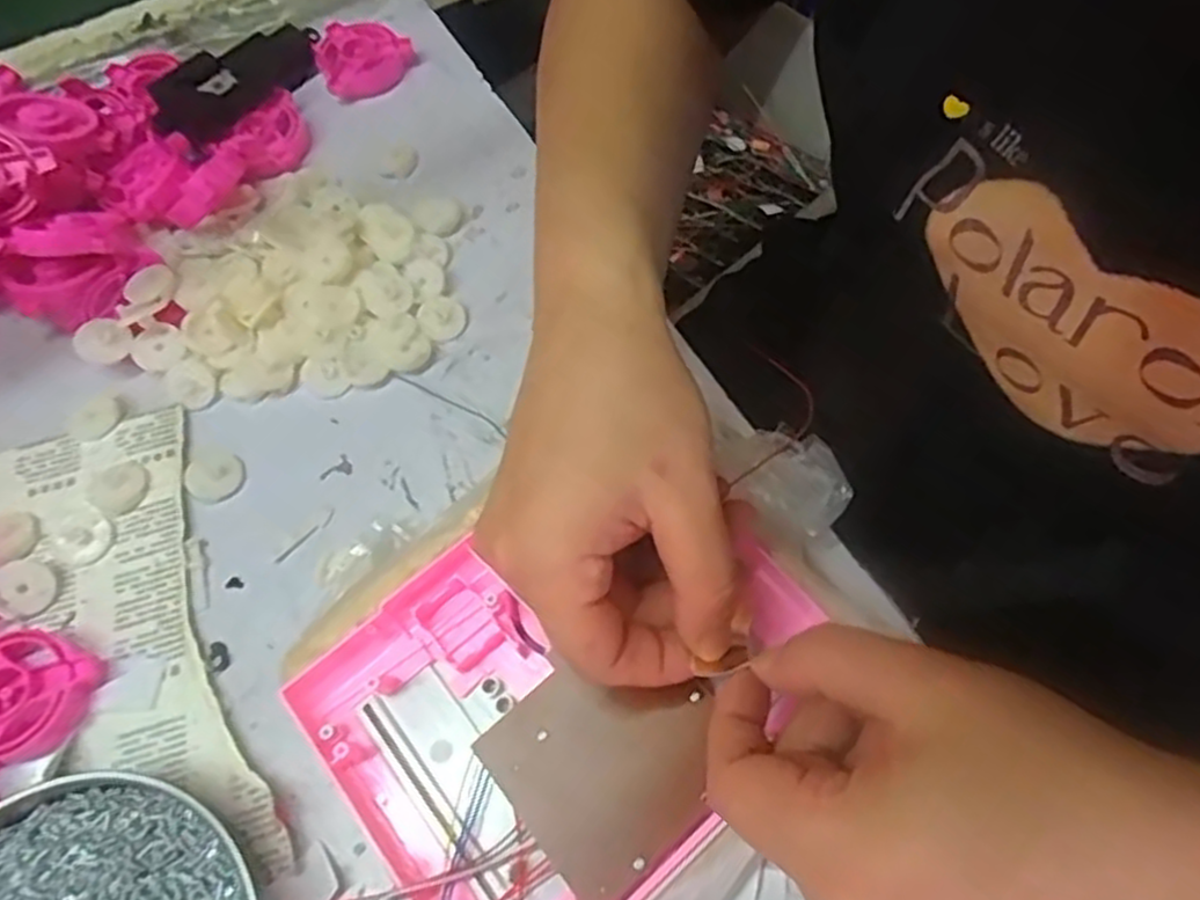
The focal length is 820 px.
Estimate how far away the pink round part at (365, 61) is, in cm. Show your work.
Edges: (315, 60), (416, 60)
Actual span ≈ 6.0 cm
Span in pixels = 416 - 315 = 101 px
Distance = focal length × actual span / span in pixels = 820 × 6.0 / 101 = 48.7 cm
